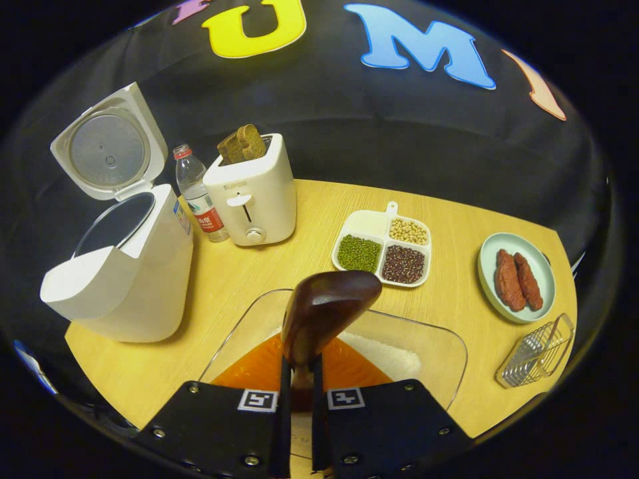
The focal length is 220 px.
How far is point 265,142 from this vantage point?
13.95 inches

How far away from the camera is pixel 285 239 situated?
1.235ft

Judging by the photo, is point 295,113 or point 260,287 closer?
point 260,287

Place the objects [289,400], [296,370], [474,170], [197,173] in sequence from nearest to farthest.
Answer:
[289,400] → [296,370] → [197,173] → [474,170]

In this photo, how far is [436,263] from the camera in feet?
1.012

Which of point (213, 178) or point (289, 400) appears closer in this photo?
point (289, 400)

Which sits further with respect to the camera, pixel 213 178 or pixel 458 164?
pixel 458 164

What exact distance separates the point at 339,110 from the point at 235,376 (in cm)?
54.3

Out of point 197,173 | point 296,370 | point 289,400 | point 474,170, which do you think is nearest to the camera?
point 289,400

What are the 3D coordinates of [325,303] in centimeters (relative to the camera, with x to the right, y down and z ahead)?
(0.2, 2.4, 6.8)

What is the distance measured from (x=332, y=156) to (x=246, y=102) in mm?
286

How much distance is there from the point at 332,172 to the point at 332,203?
0.166 m

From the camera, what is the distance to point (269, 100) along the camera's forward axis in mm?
415

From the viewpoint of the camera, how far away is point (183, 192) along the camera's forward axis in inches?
11.73

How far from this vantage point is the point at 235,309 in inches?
11.11

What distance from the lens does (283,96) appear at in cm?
40.4

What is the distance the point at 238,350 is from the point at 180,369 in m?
0.111

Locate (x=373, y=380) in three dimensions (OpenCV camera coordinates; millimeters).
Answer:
(28, 77, 81)

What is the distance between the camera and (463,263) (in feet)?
0.979

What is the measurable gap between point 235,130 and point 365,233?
18.90 inches

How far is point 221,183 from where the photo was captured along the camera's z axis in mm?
259

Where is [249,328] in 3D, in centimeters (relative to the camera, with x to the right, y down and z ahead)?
(-9.2, 13.5, 25.4)

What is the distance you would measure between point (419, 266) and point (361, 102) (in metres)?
0.410
